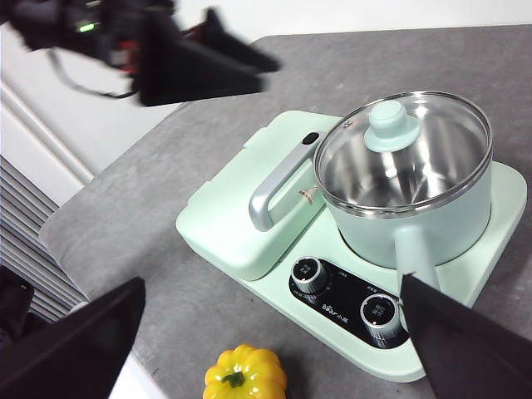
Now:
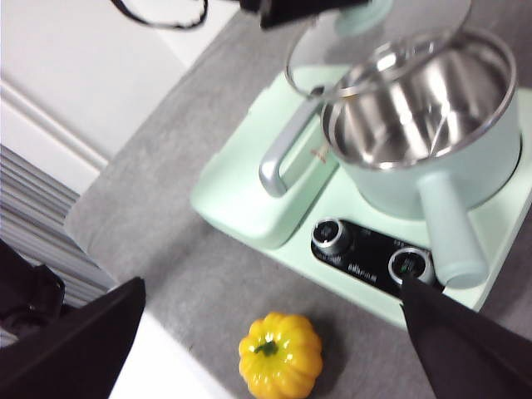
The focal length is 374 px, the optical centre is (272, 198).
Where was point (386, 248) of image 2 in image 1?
[360, 291]
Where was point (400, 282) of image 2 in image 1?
[370, 325]
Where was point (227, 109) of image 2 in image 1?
[222, 140]
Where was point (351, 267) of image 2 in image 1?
[325, 306]
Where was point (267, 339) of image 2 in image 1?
[235, 369]
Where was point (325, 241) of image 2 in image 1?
[303, 279]
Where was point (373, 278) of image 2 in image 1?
[345, 319]
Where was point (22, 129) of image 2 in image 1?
[12, 132]
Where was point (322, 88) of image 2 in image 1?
[316, 134]
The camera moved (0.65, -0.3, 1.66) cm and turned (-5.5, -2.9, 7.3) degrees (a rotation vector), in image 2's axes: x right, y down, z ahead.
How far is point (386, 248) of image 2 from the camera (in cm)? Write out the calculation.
Same point in image 1: (360, 291)
Lens distortion: small
Corrected for the turn = (360, 291) rotated by (5.5, 2.9, -7.3) degrees = (387, 242)
Disparity in y = 242 - 248 = -6 px, too small to triangulate
Depth ≈ 34.3 cm
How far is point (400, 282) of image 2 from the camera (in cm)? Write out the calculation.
Same point in image 1: (370, 325)
Lens distortion: small
Corrected for the turn = (370, 325) rotated by (5.5, 2.9, -7.3) degrees = (401, 273)
Disparity in y = 273 - 282 = -9 px, too small to triangulate
Depth ≈ 29.9 cm
